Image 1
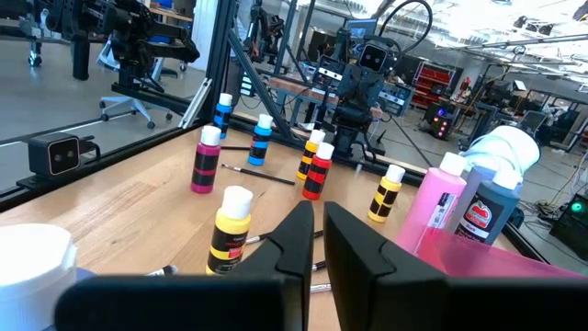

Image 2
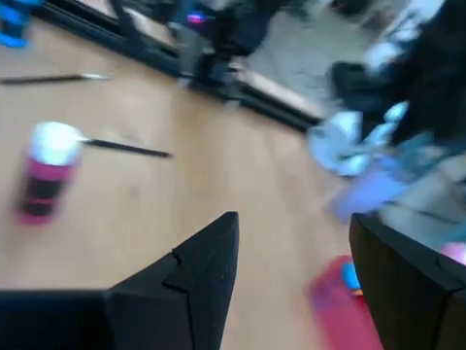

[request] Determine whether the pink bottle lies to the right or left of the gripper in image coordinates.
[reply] left
